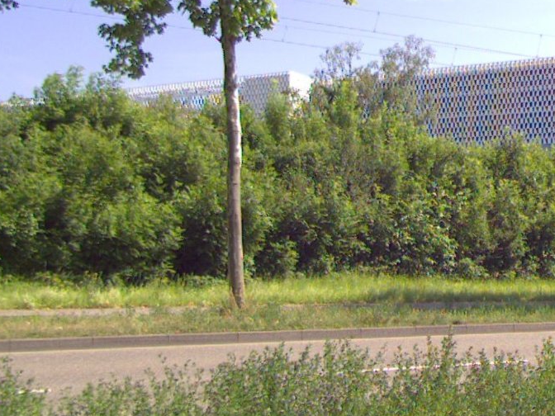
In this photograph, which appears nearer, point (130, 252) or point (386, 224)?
point (130, 252)

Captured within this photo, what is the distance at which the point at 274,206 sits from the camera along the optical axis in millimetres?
27062

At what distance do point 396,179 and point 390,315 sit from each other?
19.0m

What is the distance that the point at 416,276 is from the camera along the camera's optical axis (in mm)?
23708

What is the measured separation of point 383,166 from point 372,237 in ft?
15.1

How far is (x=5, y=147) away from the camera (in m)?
26.1

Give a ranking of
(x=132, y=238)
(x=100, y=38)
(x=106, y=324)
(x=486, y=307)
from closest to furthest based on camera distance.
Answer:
(x=106, y=324) < (x=486, y=307) < (x=100, y=38) < (x=132, y=238)

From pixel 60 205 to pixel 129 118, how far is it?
7.24 metres

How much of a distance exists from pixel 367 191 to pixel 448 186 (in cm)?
307

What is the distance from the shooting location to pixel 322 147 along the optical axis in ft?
102

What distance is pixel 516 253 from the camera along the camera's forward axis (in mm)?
29065

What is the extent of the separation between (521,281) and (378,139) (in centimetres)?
876

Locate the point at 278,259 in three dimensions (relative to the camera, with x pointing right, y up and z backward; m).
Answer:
(0.12, -1.52, -25.42)

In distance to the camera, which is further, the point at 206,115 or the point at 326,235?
the point at 206,115

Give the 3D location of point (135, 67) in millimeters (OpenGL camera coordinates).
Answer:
(-2537, 2518, -16180)

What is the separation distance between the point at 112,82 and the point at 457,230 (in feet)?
44.6

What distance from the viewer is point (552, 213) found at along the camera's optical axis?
95.3 feet

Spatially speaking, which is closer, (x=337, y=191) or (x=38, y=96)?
(x=337, y=191)

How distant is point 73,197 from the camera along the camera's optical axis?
2609 cm

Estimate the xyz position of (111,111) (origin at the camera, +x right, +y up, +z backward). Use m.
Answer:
(-5.67, 3.28, -30.74)

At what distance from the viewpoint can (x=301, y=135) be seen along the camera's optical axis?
3197 cm

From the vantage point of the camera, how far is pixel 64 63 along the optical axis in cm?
3068

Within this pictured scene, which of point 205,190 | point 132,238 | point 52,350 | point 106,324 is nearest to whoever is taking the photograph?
point 52,350
